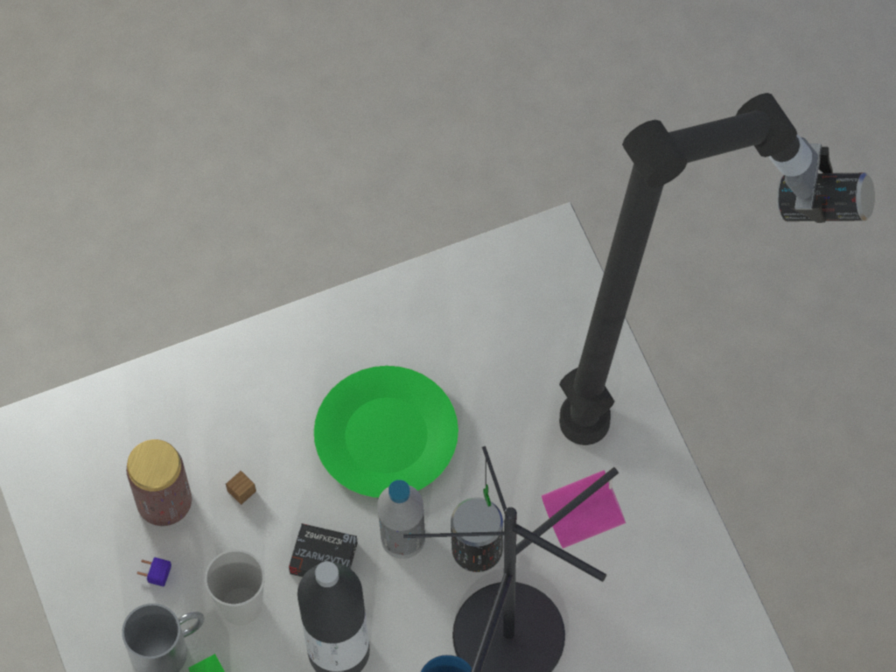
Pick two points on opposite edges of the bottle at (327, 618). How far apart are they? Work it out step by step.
Actual span ~ 8.4 cm
Opposite edges: (302, 622), (364, 613)
Span in the image = sqrt((364 - 302)**2 + (622 - 613)**2) = 63 px
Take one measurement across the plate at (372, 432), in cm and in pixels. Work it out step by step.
Actual span ~ 21.1 cm
Opposite edges: (314, 443), (456, 417)
Span in the image = sqrt((456 - 314)**2 + (443 - 417)**2) = 144 px
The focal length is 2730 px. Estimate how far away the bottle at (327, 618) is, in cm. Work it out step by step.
Distance = focal length * actual span / span in the image = 2730 * 8.4 / 63 = 364.0 cm
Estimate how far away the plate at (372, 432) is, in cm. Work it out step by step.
Distance = focal length * actual span / span in the image = 2730 * 21.1 / 144 = 400.0 cm
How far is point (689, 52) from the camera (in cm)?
522.4
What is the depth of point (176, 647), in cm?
377.9
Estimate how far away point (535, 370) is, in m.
4.05
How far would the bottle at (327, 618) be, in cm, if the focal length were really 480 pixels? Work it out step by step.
Distance = focal length * actual span / span in the image = 480 * 8.4 / 63 = 64.0 cm
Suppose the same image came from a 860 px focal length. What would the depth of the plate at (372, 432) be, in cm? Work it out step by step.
Distance = focal length * actual span / span in the image = 860 * 21.1 / 144 = 126.0 cm
